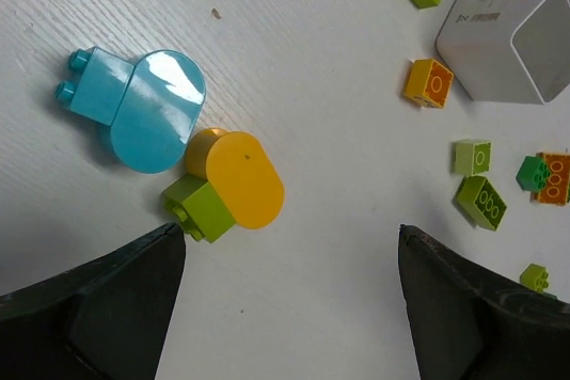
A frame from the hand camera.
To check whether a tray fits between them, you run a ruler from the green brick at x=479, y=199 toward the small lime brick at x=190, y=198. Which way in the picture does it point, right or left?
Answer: left
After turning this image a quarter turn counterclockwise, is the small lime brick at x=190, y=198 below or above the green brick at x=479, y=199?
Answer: below
